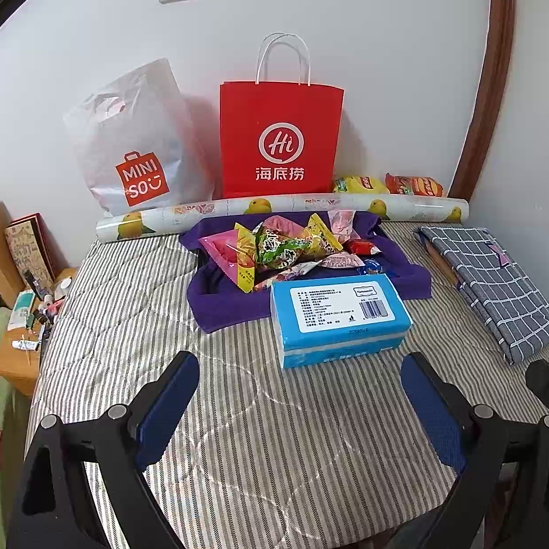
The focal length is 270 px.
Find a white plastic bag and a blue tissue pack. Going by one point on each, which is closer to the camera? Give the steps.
White plastic bag: pixel (135, 148), depth ≈ 37.0 cm
Blue tissue pack: pixel (338, 315), depth ≈ 29.9 cm
Compare the depths: 29.9 < 37.0
Closer: blue tissue pack
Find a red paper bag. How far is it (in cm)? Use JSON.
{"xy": [280, 142], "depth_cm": 46.4}
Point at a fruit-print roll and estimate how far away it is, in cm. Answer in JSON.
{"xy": [283, 208], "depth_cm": 50.1}
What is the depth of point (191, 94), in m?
0.44
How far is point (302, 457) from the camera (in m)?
0.23
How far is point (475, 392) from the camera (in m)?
0.29
